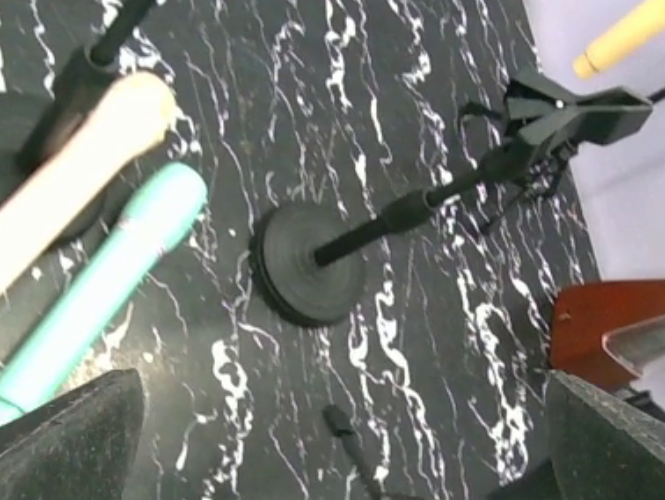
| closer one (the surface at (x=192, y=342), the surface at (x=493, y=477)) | The surface at (x=192, y=342). |
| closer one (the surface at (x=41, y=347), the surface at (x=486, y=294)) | The surface at (x=41, y=347). |
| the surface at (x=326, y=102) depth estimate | 66.9 cm. |
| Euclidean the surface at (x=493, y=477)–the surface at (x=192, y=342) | 33.2 cm. |
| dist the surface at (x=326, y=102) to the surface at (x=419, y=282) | 19.3 cm. |
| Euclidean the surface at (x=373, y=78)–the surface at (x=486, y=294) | 25.3 cm. |
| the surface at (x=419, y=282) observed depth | 66.7 cm. |
